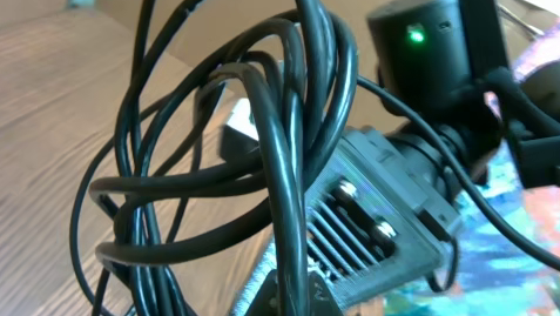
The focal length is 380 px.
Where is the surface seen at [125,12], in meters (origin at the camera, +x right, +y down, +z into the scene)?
(-0.341, -0.321, 0.856)

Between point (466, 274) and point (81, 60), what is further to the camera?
point (466, 274)

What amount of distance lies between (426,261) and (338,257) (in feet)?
0.106

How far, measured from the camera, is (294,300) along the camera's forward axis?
73 millimetres

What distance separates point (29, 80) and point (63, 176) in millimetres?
204

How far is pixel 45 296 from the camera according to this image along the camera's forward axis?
418 mm

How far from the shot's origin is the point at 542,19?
0.653 metres

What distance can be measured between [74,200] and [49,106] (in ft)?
0.605

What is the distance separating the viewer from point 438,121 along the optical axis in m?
0.221

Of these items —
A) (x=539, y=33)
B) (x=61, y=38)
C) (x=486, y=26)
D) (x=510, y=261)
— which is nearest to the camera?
(x=486, y=26)

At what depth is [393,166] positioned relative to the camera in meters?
0.161

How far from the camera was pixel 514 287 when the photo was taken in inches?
39.22

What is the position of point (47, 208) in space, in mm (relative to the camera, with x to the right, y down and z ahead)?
(-287, 63, 487)

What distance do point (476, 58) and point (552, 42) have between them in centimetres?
63.9

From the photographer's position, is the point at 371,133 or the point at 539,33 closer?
the point at 371,133

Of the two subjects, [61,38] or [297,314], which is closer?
[297,314]

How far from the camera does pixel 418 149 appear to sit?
20.8 cm

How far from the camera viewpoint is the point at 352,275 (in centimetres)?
13.8

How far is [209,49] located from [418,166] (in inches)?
28.61

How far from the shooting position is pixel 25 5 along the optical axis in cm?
70.1

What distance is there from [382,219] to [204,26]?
768 mm

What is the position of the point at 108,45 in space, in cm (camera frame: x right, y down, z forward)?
(-34.6, -22.8, 78.8)

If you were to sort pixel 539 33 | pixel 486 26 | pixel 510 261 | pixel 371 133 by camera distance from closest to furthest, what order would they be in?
pixel 371 133
pixel 486 26
pixel 539 33
pixel 510 261
